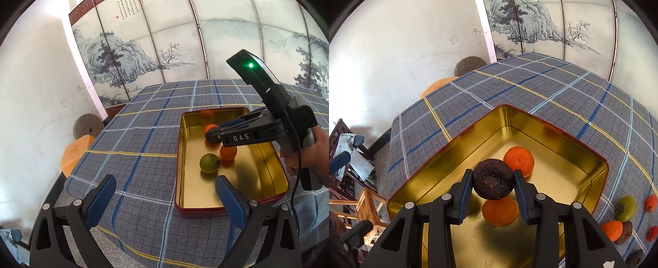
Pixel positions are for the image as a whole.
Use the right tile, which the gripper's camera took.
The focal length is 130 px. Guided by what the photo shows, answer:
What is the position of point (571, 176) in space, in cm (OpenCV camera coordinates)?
(10.7, 4.9, 14.4)

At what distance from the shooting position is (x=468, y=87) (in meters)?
0.356

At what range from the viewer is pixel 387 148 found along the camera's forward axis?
126.5cm

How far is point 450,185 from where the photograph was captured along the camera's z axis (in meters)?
0.172

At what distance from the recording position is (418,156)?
0.220 meters

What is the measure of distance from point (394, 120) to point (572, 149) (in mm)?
498

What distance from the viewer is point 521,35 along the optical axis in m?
0.944

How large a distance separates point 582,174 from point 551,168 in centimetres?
4.9

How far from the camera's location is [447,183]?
6.87 inches

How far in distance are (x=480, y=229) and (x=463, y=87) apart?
36.6 cm

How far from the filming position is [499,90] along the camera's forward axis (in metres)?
0.309

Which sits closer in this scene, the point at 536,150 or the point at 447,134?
the point at 536,150

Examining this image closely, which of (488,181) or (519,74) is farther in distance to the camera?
(519,74)

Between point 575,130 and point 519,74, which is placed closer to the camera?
point 575,130

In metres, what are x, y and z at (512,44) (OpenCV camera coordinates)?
(0.223, -1.085, 1.121)

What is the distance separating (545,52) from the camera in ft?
2.922

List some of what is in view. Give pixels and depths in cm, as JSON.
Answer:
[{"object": "dark wrinkled round fruit", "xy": [492, 182], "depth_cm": 10.4}]

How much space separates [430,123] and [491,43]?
1.638 m
